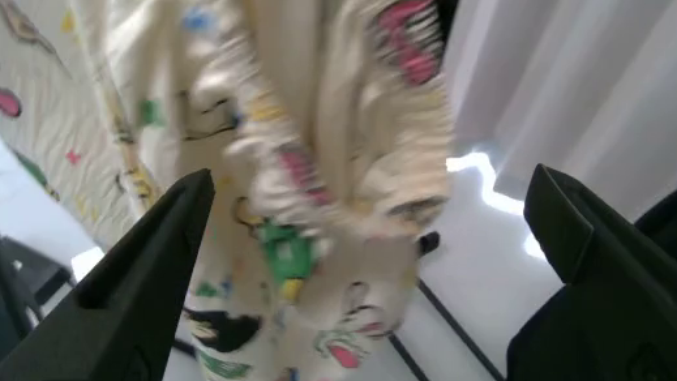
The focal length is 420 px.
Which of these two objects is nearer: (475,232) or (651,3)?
(651,3)

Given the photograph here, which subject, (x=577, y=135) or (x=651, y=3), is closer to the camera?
(x=651, y=3)

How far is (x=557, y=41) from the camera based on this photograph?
1046mm

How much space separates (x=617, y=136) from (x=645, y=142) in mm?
68

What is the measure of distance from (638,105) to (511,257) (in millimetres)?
472

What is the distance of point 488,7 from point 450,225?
1.978ft

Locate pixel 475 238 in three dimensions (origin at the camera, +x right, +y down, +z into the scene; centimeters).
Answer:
(38.0, 13.2, 116.9)

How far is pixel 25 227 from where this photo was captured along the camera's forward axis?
112.3 centimetres

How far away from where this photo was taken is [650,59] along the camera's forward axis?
0.887m

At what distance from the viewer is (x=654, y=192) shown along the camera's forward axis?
98.8 cm

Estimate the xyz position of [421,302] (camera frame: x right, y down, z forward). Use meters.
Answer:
(0.211, 0.282, 1.066)

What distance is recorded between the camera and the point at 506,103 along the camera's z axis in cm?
125.4

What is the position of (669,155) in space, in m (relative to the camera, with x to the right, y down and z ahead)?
(0.740, -0.077, 0.926)

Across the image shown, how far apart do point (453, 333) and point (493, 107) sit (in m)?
0.681

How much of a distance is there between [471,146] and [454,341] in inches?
24.48

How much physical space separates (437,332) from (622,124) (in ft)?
2.183

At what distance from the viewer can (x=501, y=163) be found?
1.303 metres

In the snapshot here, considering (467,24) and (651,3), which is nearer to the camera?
(651,3)

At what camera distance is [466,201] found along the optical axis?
4.061ft

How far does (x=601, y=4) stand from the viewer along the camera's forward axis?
0.915 m

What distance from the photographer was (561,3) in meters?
0.997
